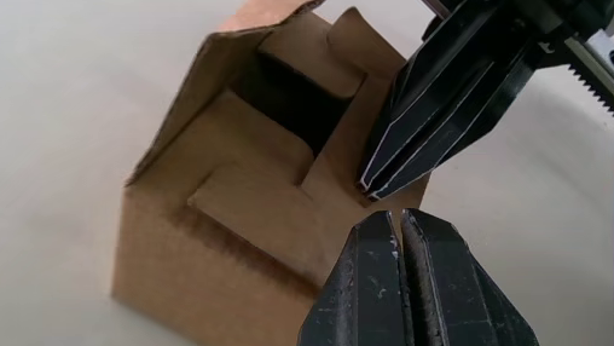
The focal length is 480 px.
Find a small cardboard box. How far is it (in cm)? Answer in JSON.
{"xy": [243, 201], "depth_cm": 11.4}
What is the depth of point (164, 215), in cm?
10.9
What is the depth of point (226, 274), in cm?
11.8
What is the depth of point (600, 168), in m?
0.312
